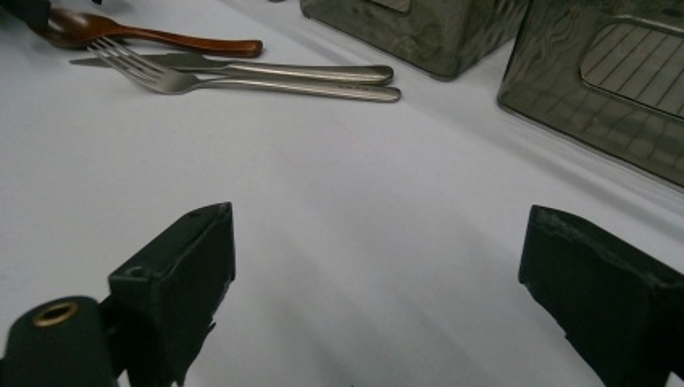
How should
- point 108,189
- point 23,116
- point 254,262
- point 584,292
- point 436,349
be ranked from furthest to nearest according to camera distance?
point 23,116
point 108,189
point 254,262
point 436,349
point 584,292

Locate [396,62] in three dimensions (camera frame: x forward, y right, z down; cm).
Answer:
(23.6, 3.7, -8.9)

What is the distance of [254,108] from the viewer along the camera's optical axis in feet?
0.69

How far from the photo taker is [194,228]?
7.5 centimetres

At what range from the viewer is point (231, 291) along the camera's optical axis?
0.449ft

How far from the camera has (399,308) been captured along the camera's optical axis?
0.13m

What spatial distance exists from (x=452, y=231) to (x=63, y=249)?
17.0cm

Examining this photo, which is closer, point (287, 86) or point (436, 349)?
point (436, 349)

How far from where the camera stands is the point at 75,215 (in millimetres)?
165

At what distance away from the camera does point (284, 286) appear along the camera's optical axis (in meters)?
0.14

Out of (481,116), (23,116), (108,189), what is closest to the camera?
(108,189)

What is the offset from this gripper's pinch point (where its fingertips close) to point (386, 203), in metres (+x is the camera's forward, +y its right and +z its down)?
(0.048, 0.012, -0.002)

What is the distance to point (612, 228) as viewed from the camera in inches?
5.71

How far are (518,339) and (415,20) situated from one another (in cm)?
17.9

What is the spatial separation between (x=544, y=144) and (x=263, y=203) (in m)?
0.14

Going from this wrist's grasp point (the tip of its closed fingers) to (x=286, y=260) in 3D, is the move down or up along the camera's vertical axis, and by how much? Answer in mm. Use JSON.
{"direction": "down", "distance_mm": 21}

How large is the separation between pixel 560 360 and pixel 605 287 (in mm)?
63

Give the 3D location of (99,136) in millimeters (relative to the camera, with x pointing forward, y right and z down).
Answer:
(202, -140, -33)

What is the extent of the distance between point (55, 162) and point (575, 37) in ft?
0.88

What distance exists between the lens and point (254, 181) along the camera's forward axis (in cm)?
17.3

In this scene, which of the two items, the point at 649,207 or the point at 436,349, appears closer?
the point at 436,349

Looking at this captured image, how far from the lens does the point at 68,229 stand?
0.526 ft

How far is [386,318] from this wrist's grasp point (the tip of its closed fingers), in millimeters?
42

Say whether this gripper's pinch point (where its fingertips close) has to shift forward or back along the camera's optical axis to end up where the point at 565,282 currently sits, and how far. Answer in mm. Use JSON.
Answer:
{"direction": "back", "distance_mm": 34}

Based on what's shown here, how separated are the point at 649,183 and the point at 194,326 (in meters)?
0.20

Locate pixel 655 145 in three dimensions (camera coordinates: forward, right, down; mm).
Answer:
(156, 141, -21)

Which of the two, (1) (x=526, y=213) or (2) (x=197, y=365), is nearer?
(2) (x=197, y=365)
